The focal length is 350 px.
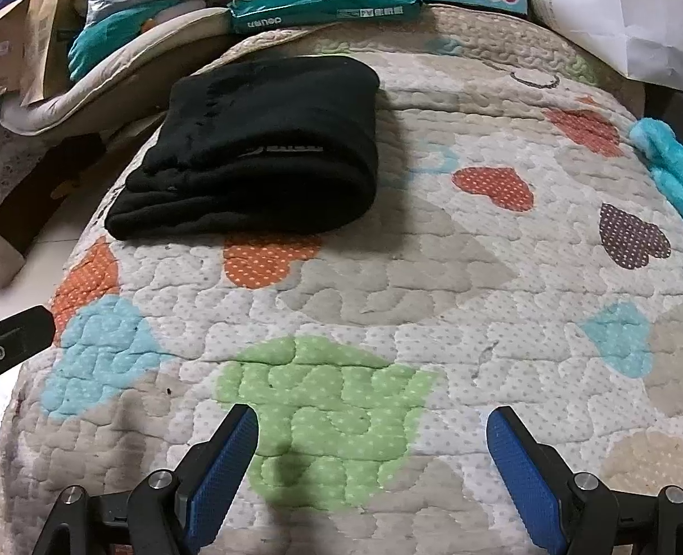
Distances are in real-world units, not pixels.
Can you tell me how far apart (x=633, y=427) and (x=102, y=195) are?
1.297 m

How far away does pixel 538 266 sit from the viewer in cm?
19.0

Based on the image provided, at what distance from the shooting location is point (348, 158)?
0.571 feet

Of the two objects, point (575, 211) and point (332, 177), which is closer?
point (332, 177)

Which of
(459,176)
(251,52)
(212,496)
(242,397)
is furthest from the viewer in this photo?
(251,52)

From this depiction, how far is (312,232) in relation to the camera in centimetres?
20.8

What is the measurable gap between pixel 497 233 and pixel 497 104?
191 mm

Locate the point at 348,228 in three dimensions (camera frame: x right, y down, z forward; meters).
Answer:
(0.004, -0.031, 0.214)

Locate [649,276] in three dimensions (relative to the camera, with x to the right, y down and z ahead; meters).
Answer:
(0.218, -0.008, 0.175)

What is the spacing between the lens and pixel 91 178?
0.982 metres

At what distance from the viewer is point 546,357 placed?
0.149 m

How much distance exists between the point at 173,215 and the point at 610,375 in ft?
0.896

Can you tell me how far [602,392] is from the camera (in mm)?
133

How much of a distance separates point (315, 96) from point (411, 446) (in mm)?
196

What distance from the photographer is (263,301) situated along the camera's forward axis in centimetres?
17.9

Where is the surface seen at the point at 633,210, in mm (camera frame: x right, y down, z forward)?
(247, -67, 216)

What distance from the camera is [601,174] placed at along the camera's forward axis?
0.245 meters

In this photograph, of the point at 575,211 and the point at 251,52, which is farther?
the point at 251,52

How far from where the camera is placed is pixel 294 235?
210 millimetres

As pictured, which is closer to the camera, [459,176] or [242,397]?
[242,397]

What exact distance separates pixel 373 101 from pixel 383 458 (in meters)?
0.214

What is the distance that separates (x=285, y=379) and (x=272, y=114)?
147 mm

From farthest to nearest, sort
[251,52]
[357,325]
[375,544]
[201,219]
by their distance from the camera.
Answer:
[251,52] → [201,219] → [357,325] → [375,544]
